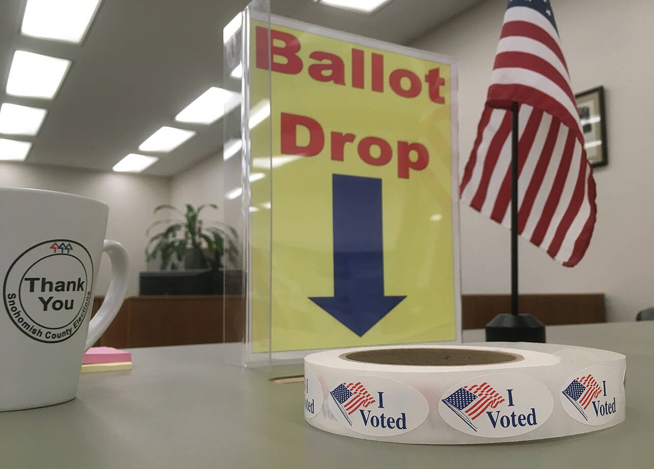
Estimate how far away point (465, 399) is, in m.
0.247
